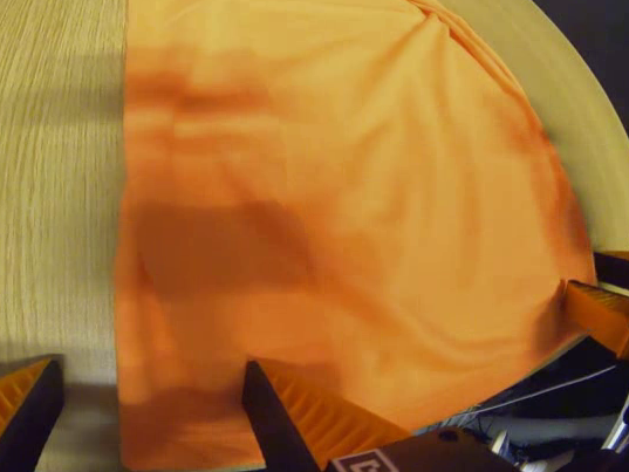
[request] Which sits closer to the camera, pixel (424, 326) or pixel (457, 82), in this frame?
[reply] pixel (424, 326)
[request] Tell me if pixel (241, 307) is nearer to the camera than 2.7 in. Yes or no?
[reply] No.
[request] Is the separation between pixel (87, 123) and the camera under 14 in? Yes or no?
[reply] Yes.
